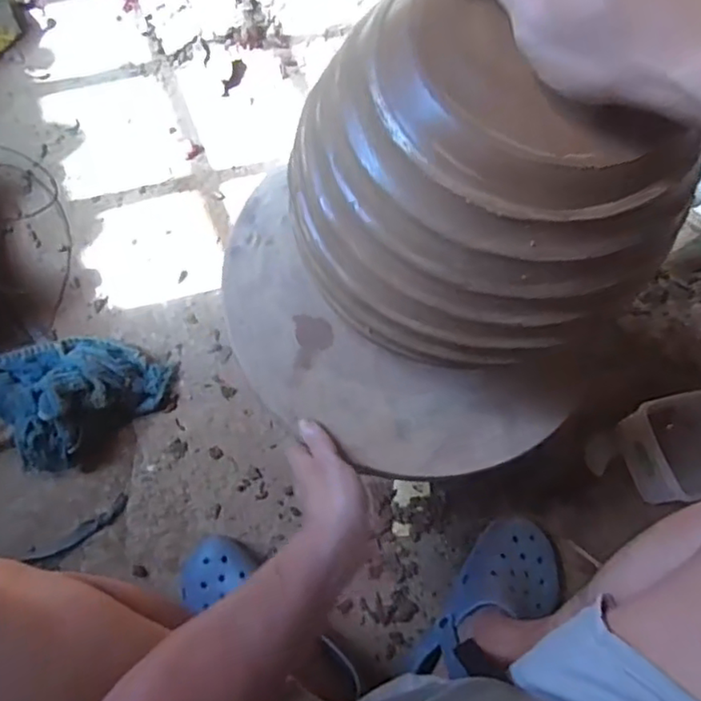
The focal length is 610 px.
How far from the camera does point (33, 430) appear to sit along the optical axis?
0.726 m

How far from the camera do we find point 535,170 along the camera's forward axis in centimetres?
33.6

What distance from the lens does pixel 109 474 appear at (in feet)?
2.635

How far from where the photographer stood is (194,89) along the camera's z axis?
1.018 meters

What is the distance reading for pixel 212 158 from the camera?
96.3 centimetres

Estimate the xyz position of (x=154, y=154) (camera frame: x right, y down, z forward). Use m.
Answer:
(-0.326, -0.327, 0.979)

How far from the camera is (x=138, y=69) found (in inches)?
40.19

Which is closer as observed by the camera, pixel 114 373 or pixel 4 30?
pixel 114 373

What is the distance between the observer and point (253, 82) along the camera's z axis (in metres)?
1.037

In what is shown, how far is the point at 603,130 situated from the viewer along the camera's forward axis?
335 millimetres

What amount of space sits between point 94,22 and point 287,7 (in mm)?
347

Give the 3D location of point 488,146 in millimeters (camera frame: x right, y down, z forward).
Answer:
(72, -109, 335)

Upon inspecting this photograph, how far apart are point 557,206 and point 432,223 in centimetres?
6.7

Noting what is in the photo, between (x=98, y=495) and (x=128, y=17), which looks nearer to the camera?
(x=98, y=495)

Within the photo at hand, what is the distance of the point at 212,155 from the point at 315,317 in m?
0.484

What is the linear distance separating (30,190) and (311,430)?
2.208ft

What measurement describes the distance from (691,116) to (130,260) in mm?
793

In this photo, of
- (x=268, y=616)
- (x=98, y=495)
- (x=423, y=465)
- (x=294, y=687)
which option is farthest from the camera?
(x=98, y=495)

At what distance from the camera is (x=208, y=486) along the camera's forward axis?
0.821m

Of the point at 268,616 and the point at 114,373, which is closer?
the point at 268,616

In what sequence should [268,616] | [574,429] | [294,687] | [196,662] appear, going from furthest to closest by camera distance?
[574,429] → [294,687] → [268,616] → [196,662]

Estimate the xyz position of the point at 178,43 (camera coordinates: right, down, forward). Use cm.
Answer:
(-30.5, -54.1, 103.9)

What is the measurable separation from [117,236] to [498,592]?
28.71 inches
